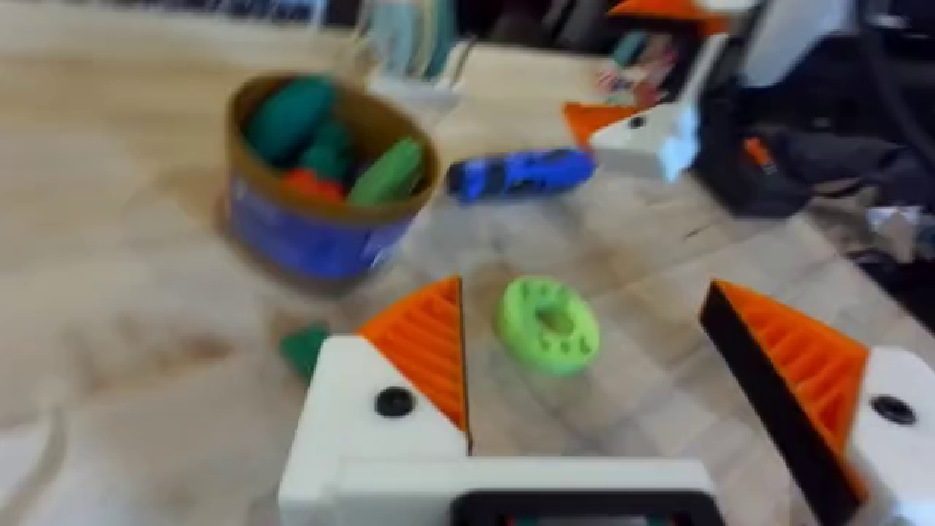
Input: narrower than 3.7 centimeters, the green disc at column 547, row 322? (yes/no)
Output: no
